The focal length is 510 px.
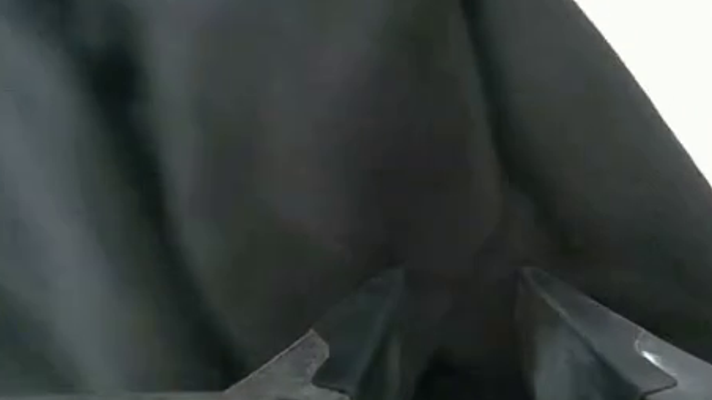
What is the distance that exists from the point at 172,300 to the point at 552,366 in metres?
0.091

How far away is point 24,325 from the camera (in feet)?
0.484

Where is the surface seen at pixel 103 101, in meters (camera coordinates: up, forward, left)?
(0.024, 0.131, 0.061)

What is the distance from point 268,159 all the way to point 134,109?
1.49 inches

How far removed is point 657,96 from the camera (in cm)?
10.2

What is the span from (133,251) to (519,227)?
0.302 ft

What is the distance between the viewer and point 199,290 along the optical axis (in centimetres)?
12.6

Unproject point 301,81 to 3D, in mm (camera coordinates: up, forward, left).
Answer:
(26, 112, 11)

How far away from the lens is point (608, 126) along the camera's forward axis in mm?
96

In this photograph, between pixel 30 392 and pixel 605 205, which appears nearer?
pixel 605 205

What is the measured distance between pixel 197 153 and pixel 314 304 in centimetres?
4.4

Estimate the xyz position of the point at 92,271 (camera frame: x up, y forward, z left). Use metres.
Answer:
(-0.018, 0.132, 0.064)

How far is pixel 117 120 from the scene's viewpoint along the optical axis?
0.131 metres

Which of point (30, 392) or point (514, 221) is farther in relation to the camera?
point (30, 392)

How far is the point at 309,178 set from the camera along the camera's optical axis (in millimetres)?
115

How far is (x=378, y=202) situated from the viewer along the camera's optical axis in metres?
0.113

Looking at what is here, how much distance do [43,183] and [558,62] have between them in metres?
0.125

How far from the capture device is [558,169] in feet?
0.329

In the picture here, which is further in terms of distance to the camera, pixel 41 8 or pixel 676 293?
pixel 41 8

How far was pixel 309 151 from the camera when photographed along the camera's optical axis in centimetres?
11.4
